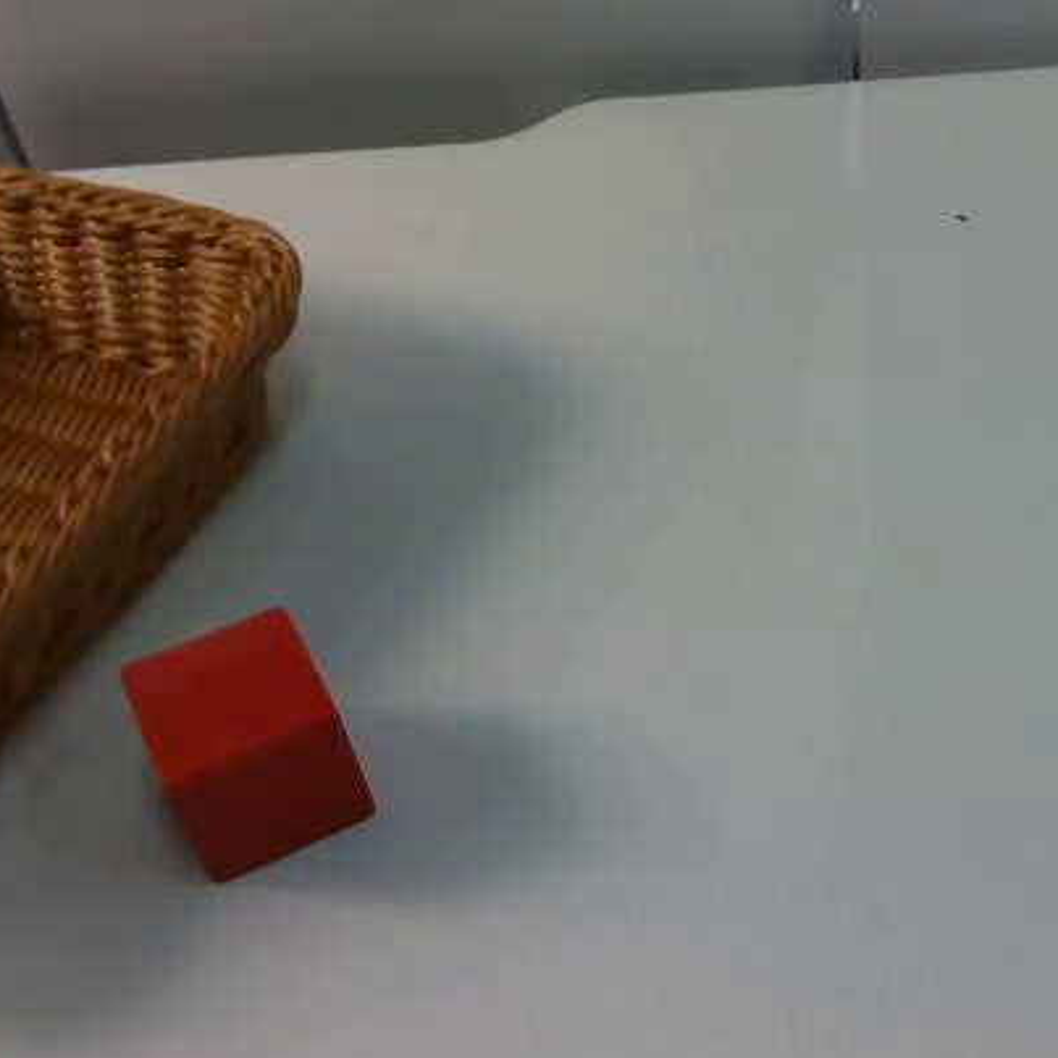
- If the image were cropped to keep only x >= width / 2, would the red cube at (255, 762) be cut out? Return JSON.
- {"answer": "yes"}
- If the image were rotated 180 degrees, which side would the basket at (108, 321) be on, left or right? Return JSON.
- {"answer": "right"}
